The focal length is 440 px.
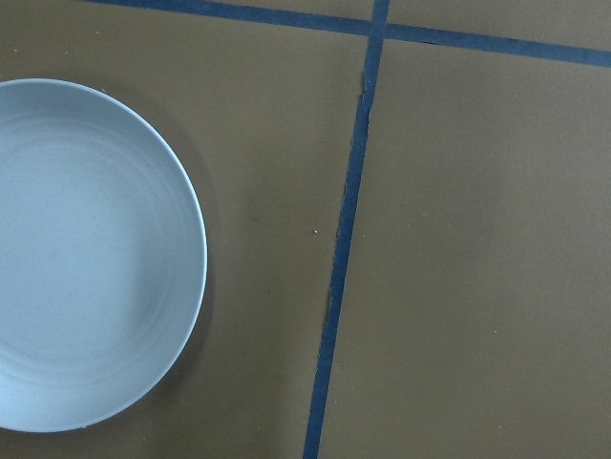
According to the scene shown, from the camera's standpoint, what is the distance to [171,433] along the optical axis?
305 mm

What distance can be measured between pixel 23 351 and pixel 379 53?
1.027 ft

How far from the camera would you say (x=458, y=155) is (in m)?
0.29

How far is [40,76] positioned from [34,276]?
13.8cm

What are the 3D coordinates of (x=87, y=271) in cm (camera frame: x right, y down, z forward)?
(-14.8, 2.9, 29.8)

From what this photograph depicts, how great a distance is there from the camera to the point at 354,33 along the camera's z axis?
29.4cm

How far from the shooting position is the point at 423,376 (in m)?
0.30

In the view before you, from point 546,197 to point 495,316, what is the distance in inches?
3.35

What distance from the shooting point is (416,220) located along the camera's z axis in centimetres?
29.5

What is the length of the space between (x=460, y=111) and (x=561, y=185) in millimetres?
83

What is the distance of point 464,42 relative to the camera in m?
0.29

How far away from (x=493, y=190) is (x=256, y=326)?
18.3 centimetres

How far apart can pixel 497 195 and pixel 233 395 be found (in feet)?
0.73

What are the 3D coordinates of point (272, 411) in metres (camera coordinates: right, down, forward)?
(-0.023, 0.126, 0.302)

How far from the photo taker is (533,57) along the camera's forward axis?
28.8 centimetres

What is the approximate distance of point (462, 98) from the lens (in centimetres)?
29.1

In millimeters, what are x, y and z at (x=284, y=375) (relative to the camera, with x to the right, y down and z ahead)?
(-14, 101, 301)

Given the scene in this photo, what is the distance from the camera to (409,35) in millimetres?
292
